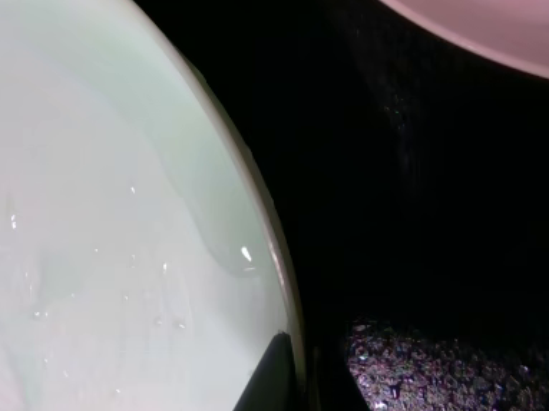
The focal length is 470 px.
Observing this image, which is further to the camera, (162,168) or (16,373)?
(16,373)

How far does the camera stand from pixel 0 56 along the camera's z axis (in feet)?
0.420

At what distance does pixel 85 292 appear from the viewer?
0.133 metres

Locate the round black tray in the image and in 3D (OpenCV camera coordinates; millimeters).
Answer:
(486, 232), at (46, 6, 99)

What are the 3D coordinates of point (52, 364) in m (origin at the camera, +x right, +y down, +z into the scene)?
(-0.066, 0.048, 0.142)

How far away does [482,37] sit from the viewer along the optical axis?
0.082 m

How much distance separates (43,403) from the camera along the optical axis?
0.144 meters

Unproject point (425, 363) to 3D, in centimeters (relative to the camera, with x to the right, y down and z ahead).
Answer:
(3.5, 3.7, 10.7)

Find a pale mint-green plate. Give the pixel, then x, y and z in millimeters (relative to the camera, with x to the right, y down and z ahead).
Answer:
(27,232), at (-71, 8, 137)

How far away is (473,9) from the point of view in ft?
0.286

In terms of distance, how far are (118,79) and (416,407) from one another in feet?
0.352

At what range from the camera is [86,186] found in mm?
126

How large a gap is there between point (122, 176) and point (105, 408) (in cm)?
6.9

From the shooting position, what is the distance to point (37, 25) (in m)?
0.120

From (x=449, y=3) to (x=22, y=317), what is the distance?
14.3 cm

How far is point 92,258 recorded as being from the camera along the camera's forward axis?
0.428 ft

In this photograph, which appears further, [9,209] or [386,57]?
[9,209]

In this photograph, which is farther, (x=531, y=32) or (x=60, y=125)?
(x=60, y=125)

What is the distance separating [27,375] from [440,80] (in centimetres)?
14.4
